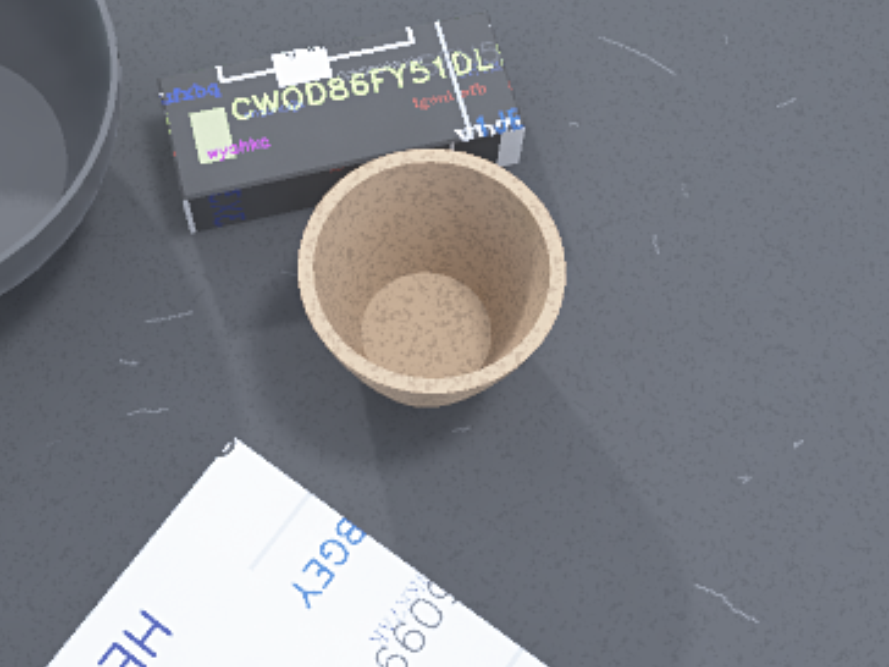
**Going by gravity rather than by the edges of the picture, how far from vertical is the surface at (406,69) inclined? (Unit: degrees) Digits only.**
90

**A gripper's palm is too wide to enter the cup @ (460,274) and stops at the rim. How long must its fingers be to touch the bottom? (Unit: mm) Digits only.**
38

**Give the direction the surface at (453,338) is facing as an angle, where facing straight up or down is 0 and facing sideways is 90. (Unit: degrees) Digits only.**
0

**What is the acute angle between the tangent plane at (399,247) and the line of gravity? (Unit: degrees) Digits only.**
16

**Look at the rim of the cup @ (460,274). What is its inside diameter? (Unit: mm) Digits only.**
51

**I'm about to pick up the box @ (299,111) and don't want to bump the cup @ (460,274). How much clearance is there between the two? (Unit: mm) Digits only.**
16

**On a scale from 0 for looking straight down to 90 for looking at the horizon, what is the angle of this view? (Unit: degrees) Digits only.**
22

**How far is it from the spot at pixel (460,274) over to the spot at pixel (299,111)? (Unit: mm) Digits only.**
55

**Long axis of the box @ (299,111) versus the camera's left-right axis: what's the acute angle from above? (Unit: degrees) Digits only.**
15

